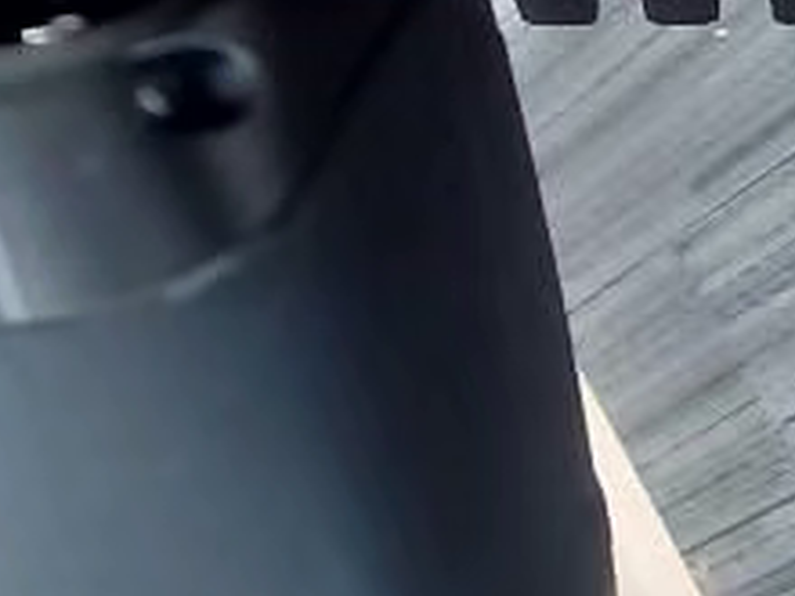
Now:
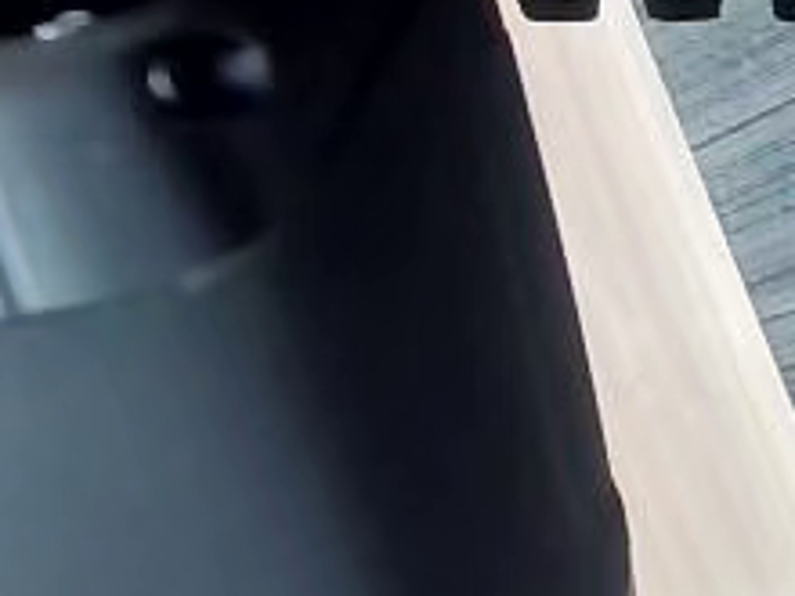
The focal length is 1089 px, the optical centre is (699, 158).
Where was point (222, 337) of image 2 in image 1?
on the gripper
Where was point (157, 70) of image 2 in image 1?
on the gripper
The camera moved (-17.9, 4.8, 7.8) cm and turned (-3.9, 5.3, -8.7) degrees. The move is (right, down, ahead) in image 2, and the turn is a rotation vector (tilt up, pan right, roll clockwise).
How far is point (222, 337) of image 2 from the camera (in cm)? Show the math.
Same point in image 1: it moves with the camera, so can't triangulate
Depth by eye ≈ 5.3 cm
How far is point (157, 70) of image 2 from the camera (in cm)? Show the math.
Same point in image 1: it moves with the camera, so can't triangulate
Depth by eye ≈ 4.8 cm
